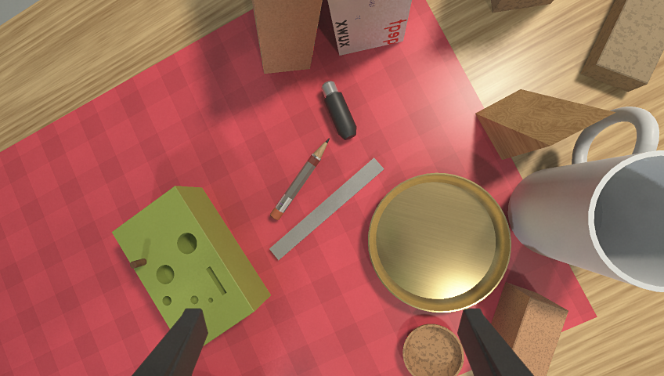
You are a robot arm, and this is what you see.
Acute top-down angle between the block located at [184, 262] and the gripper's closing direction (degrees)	55°
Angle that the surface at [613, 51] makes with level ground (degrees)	0°
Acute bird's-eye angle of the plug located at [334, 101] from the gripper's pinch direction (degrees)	67°
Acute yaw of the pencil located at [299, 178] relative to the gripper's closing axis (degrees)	55°
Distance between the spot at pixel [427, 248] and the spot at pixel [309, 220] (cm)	11.1 centimeters
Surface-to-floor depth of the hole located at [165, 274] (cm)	1.2 centimeters
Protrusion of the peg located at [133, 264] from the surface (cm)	1.3 centimeters
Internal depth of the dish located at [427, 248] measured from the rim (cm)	1.4 centimeters
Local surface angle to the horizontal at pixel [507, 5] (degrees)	90°
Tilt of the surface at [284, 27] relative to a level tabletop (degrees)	90°
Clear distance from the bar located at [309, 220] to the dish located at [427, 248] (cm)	2.0 centimeters
